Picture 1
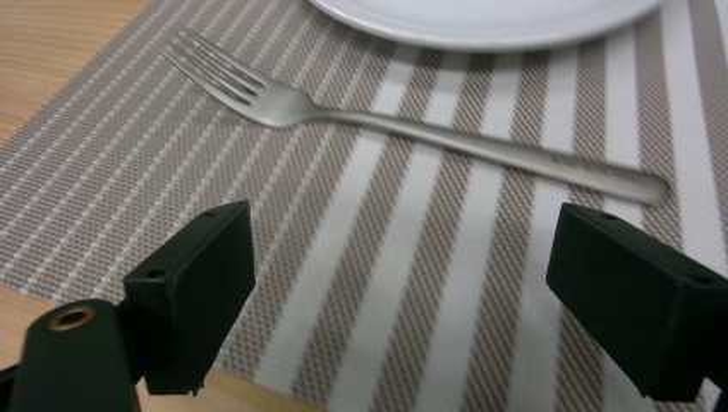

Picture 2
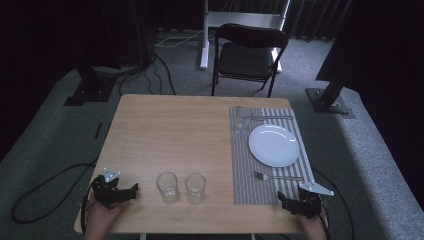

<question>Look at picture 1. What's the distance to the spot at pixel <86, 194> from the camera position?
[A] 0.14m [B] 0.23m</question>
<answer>[A]</answer>
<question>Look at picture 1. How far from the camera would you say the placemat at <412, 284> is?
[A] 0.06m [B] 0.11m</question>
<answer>[B]</answer>
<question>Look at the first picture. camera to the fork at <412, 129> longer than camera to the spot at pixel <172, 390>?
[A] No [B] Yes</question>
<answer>[B]</answer>
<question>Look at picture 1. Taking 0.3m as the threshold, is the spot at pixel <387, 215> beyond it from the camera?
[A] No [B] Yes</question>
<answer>[A]</answer>
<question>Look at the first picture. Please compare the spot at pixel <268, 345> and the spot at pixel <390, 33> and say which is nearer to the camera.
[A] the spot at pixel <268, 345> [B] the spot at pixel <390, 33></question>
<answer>[A]</answer>
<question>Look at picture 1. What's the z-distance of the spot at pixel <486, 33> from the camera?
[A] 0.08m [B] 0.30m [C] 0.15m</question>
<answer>[C]</answer>
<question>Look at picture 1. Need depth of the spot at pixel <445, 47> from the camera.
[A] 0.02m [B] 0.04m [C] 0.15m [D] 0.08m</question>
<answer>[C]</answer>
